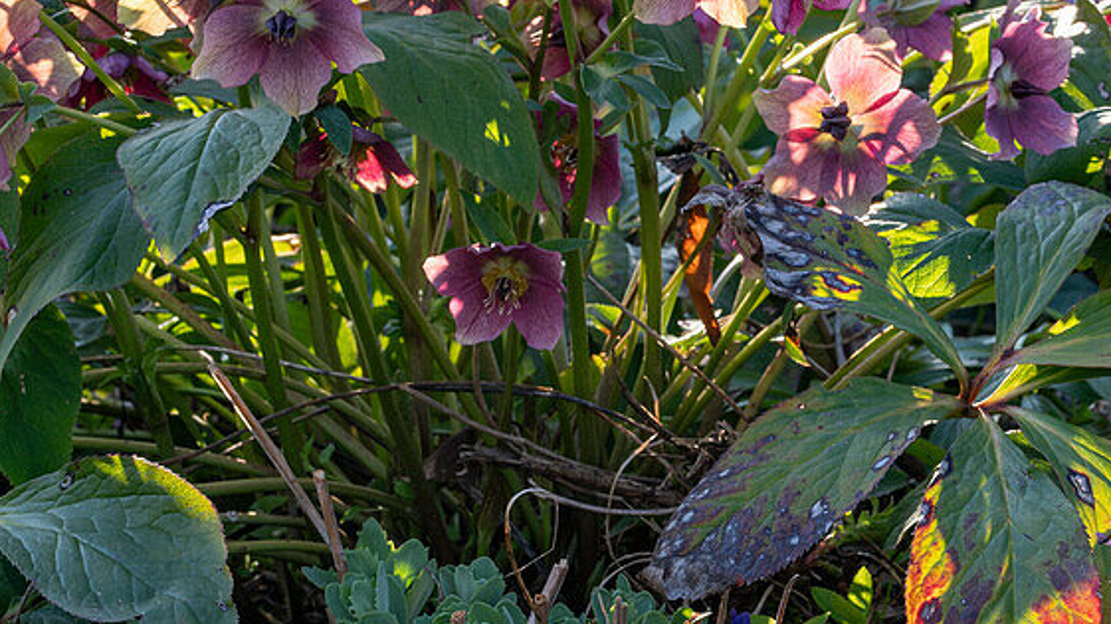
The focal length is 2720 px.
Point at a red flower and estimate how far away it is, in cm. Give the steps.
Pixel: (844, 127)
Endpoints: (763, 181), (909, 90)
Size in pixels = √((909 - 763)² + (181 - 90)²) = 172 px
Physical size ≈ 6.5 cm
Distance from the camera = focal length × physical size / size in pixels = 2720 × 6.5 / 172 = 102.8 cm
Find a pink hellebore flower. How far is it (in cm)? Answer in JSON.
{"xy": [282, 20], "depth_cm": 92.9}
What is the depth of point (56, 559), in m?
0.948
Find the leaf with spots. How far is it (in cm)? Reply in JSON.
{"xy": [1003, 609], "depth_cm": 93.6}
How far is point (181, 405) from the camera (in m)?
1.170
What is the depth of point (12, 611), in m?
1.023
